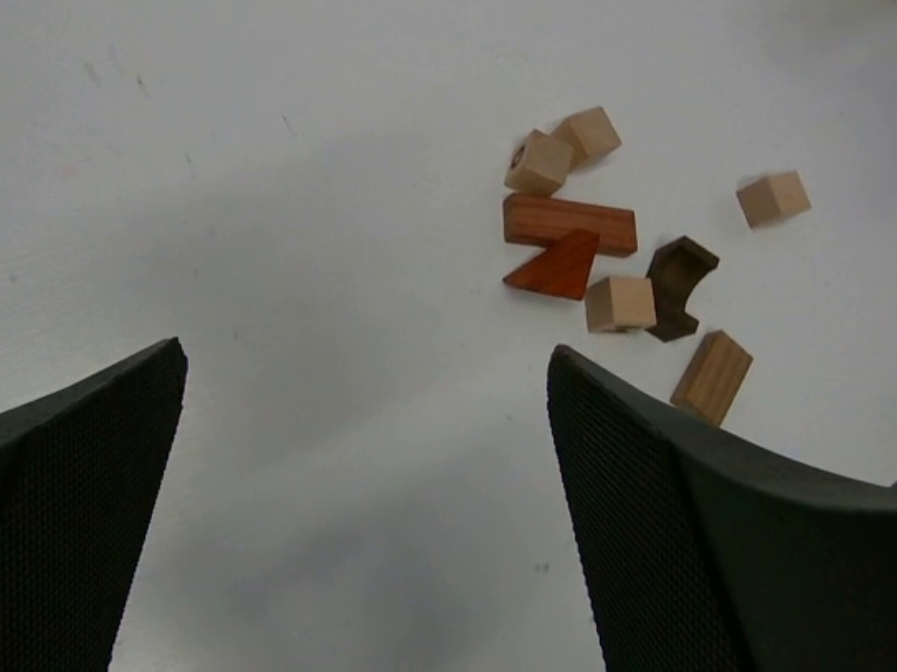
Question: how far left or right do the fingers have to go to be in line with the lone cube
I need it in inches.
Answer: right: 10.7

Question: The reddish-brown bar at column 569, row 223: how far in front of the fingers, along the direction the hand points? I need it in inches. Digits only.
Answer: 8.2

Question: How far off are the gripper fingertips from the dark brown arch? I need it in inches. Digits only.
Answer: 13.3

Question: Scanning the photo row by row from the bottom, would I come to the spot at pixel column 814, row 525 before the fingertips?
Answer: yes

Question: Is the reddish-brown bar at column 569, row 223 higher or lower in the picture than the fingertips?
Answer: higher

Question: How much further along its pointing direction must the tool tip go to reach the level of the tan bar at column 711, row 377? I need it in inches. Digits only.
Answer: 5.2

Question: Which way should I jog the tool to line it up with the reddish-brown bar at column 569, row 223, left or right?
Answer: right

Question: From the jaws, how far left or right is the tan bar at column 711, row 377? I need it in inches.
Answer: right: 8.2

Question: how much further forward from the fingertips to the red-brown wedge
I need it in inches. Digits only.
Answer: 6.6

